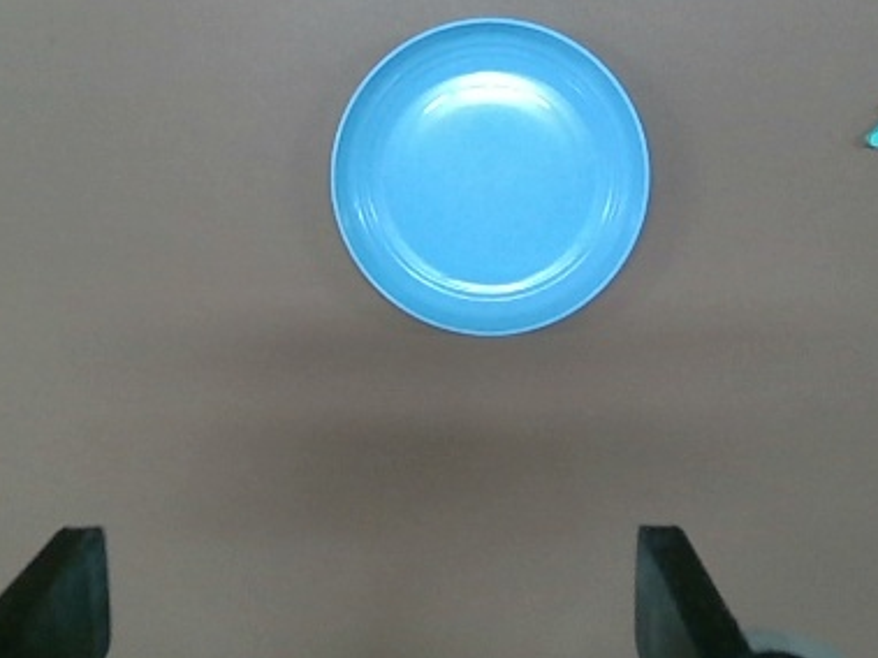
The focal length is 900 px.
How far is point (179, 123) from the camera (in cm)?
58.7
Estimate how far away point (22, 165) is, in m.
0.594
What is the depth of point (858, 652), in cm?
60.3
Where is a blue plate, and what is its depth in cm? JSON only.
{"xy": [487, 156], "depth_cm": 57.2}
